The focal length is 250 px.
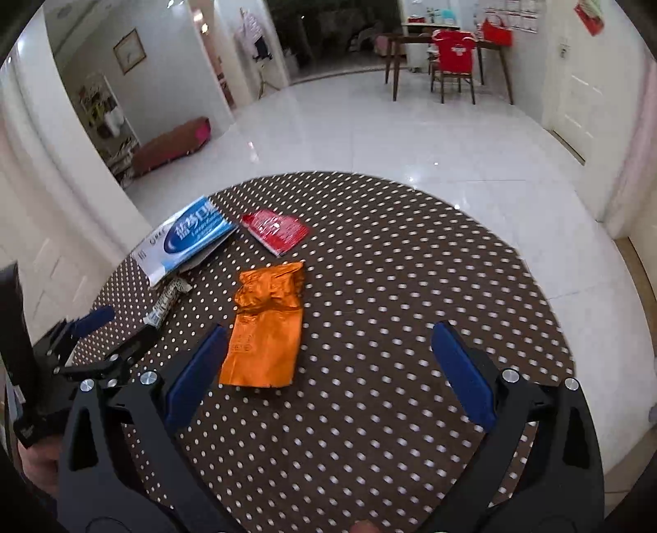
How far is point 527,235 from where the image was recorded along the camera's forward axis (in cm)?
93.6

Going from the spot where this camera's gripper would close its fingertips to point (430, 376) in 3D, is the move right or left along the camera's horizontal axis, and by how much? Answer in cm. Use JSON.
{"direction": "right", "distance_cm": 6.4}

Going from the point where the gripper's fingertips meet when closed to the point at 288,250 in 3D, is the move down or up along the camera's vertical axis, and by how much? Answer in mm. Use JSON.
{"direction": "up", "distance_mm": 40}

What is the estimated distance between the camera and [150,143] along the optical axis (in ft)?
7.817

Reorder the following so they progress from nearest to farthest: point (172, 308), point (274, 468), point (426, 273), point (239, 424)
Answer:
point (274, 468), point (239, 424), point (426, 273), point (172, 308)

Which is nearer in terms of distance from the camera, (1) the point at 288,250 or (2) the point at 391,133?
(1) the point at 288,250

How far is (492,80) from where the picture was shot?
2.086 m

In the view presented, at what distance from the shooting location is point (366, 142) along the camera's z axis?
5.573 ft

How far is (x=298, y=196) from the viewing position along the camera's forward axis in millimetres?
277

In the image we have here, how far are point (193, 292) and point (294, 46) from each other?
5377mm

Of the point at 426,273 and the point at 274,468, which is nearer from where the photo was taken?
the point at 274,468

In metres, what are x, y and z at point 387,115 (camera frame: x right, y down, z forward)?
(0.513, -1.242, 1.978)

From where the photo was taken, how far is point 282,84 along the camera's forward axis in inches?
134.12

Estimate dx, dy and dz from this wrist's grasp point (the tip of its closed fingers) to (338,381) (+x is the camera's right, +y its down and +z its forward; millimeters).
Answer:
(5, 47, 25)

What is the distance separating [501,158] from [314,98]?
7.634 feet

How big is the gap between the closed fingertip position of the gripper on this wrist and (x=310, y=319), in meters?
0.060

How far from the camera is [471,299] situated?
16.5 centimetres

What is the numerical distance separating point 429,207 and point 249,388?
22.0 centimetres

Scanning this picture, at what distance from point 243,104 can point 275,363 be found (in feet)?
13.538

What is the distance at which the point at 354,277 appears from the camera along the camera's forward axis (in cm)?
20.0

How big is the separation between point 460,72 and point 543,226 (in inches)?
69.40

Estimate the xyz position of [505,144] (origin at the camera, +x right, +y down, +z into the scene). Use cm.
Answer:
(131.1, -82.2, 142.8)

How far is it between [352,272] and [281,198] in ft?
0.438

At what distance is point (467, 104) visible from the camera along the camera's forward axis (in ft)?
6.434

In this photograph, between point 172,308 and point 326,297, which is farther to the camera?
point 172,308

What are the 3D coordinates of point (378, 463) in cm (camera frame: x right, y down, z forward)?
(3.0, 12.6, 11.3)

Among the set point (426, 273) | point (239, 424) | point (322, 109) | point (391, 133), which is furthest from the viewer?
point (322, 109)
